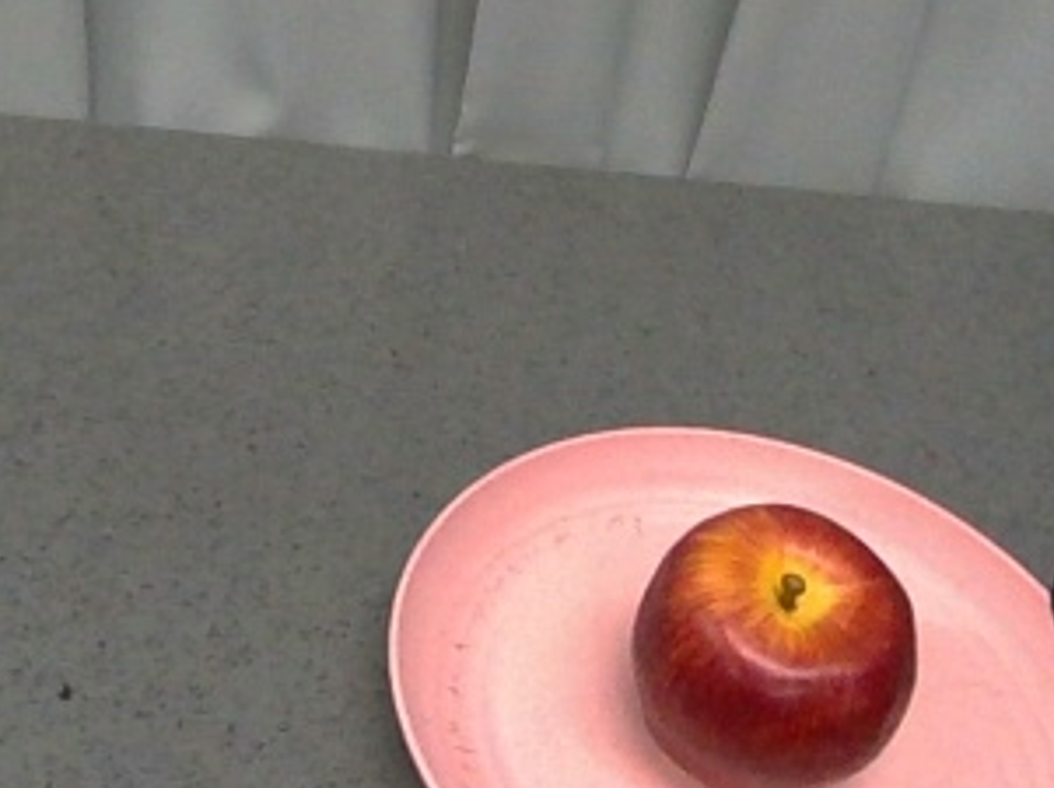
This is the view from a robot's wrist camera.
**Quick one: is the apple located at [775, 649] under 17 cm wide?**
Yes

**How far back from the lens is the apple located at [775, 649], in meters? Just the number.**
0.381

